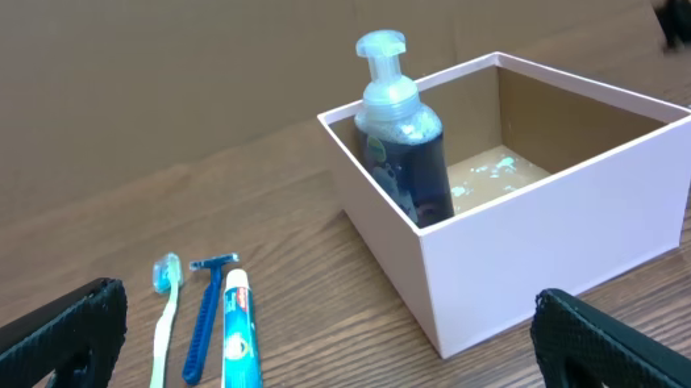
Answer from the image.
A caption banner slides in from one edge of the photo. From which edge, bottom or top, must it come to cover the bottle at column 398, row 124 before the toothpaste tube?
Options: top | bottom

top

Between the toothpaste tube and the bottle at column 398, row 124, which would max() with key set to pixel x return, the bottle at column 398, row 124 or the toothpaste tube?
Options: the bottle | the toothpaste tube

the bottle

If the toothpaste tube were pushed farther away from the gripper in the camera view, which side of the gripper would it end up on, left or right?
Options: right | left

left

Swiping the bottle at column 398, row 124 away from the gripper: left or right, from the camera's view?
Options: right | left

right

